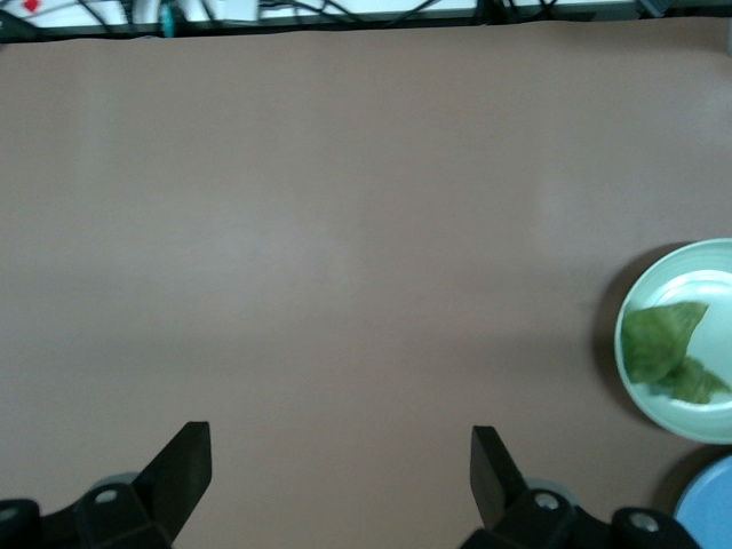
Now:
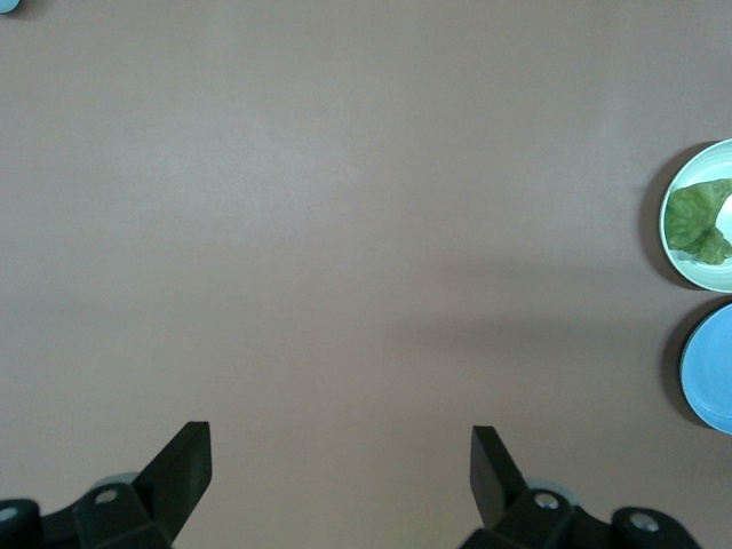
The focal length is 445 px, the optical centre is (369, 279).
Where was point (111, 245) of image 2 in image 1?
out of view
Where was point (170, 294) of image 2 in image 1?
[32, 450]
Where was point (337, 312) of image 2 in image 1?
[223, 470]
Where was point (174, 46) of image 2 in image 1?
[31, 171]
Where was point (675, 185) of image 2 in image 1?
[631, 302]
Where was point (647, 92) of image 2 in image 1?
[582, 188]
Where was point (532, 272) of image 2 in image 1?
[458, 417]
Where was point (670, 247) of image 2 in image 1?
[634, 381]
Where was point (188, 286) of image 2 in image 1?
[52, 440]
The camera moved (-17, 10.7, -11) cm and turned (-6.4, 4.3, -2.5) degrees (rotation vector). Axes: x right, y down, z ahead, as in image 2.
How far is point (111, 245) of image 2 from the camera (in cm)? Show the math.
Match in image 1: out of view, so can't triangulate
Depth ≈ 61.6 cm
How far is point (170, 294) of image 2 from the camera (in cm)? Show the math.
Match in image 1: (32, 450)
Lens distortion: small
With the camera's turn undone = (32, 450) rotated by (6.4, -4.3, 2.5) degrees = (-17, 388)
Parallax in x = -17 − 170 = -187 px
Pixels from centre = -17 − 369 = -386 px
Depth = (focal length × move right − pixels from centre × move ahead) ÷ parallax = (445 × (-17) − (-386) × (-11)) ÷ (-187) = (-7565 − 4246) ÷ (-187) = -11811 ÷ (-187) = 63.2 cm
